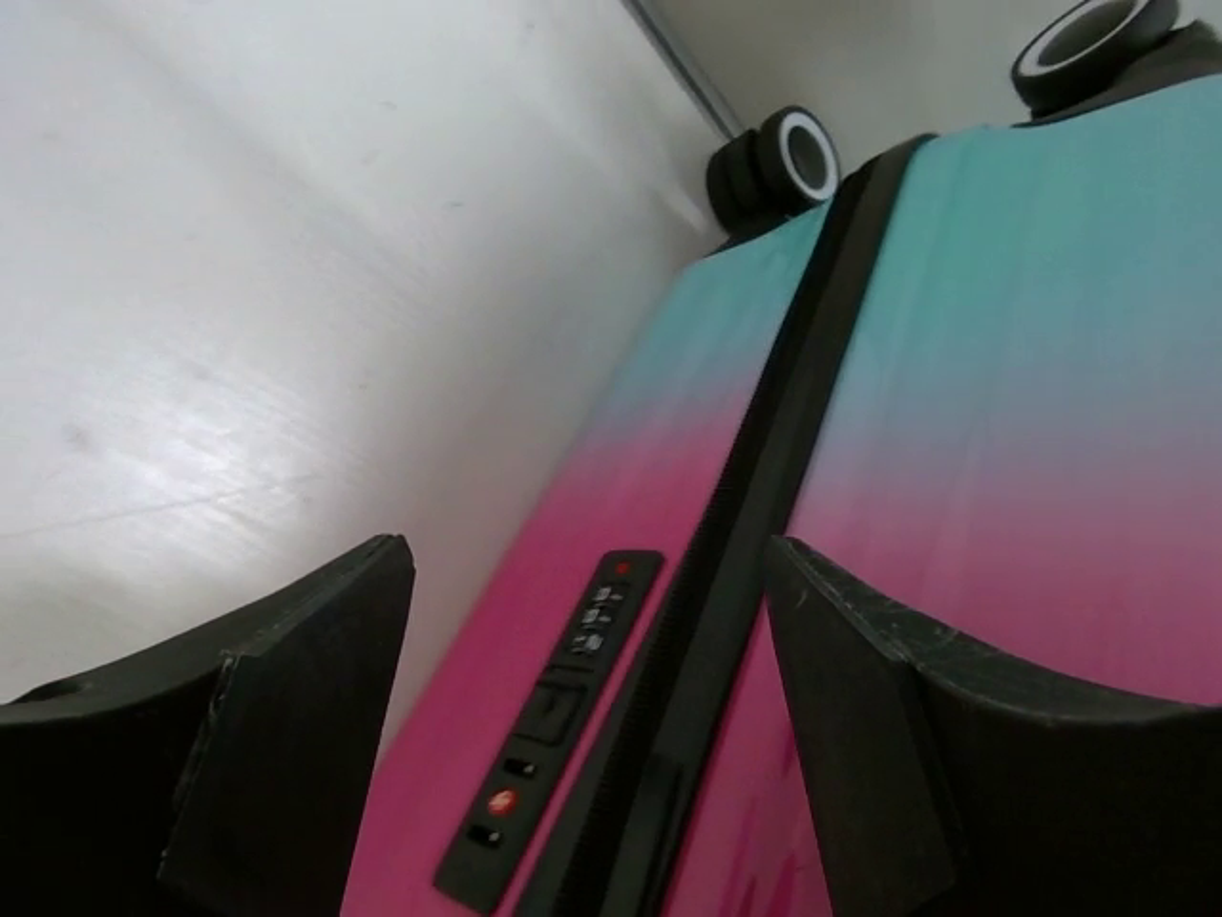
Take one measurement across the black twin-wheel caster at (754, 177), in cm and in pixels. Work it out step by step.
True size ≈ 7.1 cm
Edges: (709, 198), (831, 143)
Size in pixels = √((831 - 709)² + (198 - 143)²) = 134 px
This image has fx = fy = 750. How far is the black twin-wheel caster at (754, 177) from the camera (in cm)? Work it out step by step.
Distance = focal length × true size / size in pixels = 750 × 7.1 / 134 = 39.7 cm
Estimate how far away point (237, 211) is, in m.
0.221
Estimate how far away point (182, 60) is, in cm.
21.3
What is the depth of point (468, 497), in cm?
27.1
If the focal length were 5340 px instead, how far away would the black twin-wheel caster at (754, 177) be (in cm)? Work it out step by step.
Distance = focal length × true size / size in pixels = 5340 × 7.1 / 134 = 282.9 cm
